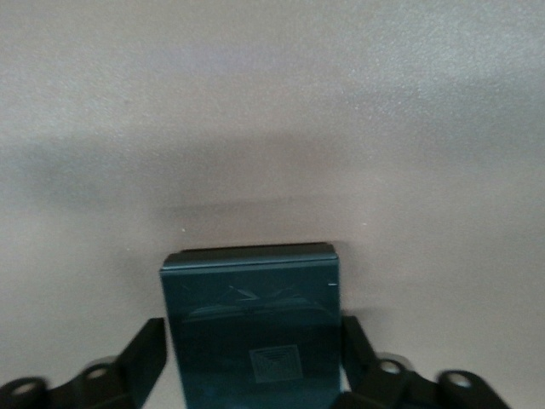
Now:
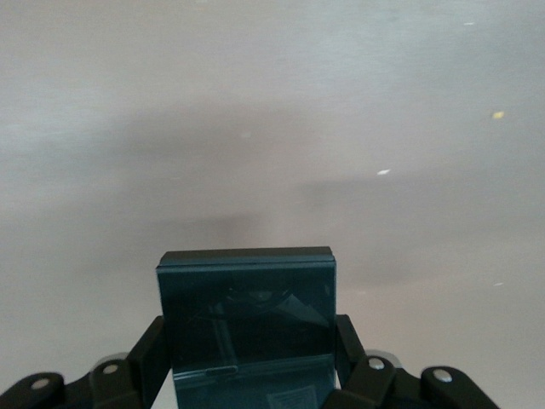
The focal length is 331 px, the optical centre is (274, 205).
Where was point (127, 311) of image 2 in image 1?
[453, 213]
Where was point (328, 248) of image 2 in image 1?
moved
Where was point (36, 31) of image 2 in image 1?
out of view
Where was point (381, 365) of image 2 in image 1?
on the gripper
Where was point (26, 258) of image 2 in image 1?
[305, 77]
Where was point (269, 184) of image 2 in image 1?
out of view
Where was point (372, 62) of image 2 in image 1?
out of view
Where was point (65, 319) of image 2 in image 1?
[331, 217]
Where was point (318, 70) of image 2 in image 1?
out of view
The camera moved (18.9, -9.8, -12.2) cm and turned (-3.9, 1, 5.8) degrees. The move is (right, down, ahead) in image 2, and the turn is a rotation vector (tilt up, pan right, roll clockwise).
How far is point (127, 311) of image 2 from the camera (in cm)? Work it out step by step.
Match in image 1: (453, 213)
Lens distortion: small
Corrected for the turn = (453, 213) rotated by (3.9, -1, -5.8) degrees = (445, 173)
Shift in x = 445 - 127 = 318 px
Pixels from centre = 445 - 274 = 171 px
Depth = (focal length · move right - pixels from centre · move ahead) / shift = (331 · 18.9 - 171 · (-12.2)) / 318 = (6255.9 - (-2086.2)) / 318 = 8342.1 / 318 = 26.2 cm
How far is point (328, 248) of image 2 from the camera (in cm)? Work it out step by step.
Match in image 1: it moved, so can't triangulate
Depth ≈ 14.0 cm
